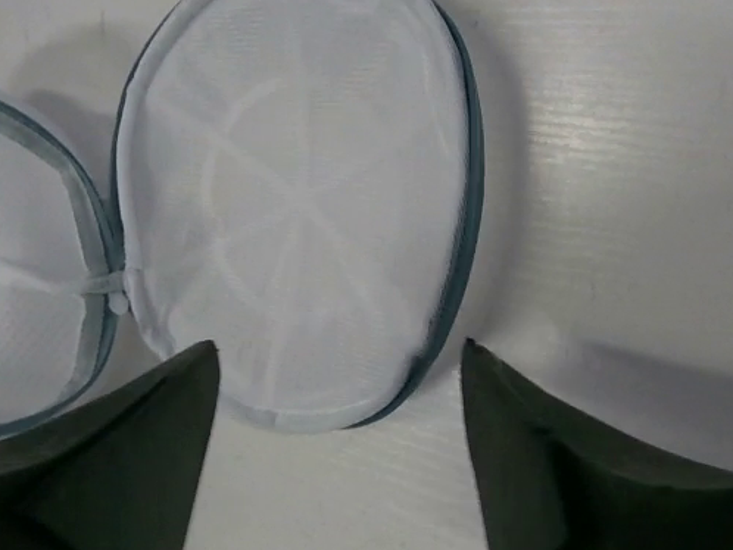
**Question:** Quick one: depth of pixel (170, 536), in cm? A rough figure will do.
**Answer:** 11 centimetres

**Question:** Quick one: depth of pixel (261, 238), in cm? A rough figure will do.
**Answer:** 23 centimetres

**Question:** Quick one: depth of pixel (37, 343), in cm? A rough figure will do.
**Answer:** 23 centimetres

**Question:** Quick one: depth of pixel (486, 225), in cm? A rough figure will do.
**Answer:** 18 centimetres

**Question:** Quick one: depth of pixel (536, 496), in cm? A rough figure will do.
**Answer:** 8 centimetres

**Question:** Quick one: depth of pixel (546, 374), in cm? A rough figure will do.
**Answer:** 18 centimetres

